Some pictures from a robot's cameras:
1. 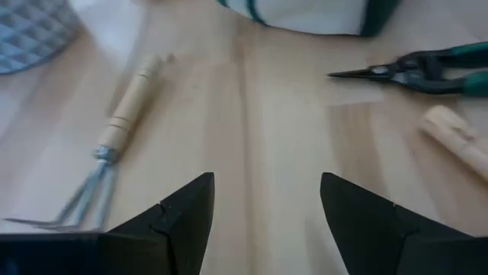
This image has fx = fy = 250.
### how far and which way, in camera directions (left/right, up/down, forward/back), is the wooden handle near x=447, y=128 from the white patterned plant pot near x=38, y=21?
right by 333 mm, down by 117 mm and back by 116 mm

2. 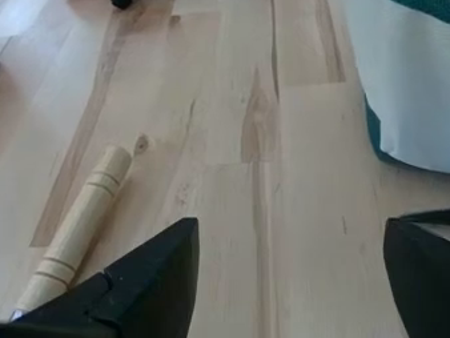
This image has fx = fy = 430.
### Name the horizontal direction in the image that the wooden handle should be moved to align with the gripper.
right

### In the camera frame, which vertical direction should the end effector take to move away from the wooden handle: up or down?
up

